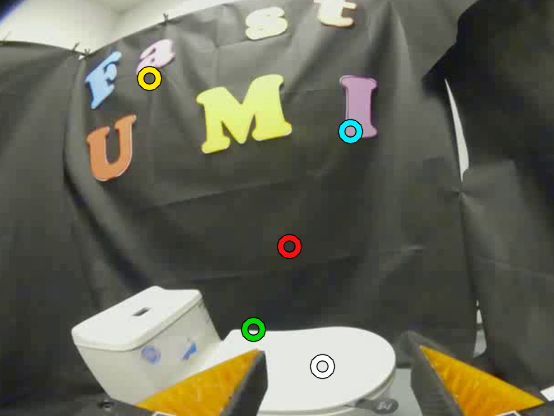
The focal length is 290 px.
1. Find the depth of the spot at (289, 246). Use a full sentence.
The camera sees the spot at (289, 246) at a depth of 118cm.
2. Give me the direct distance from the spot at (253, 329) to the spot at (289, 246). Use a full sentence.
The spot at (253, 329) and the spot at (289, 246) are 49cm apart.
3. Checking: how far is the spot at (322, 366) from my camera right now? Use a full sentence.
The camera sees the spot at (322, 366) at a depth of 51cm.
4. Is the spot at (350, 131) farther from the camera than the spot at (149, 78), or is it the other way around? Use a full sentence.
Out of the spot at (350, 131) and the spot at (149, 78), the one further from the camera is the spot at (149, 78).
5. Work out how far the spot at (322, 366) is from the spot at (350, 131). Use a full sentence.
The distance separating the spot at (322, 366) and the spot at (350, 131) is roughly 95cm.
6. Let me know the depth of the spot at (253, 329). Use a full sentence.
Relative to the camera, the spot at (253, 329) sits at a depth of 125cm.
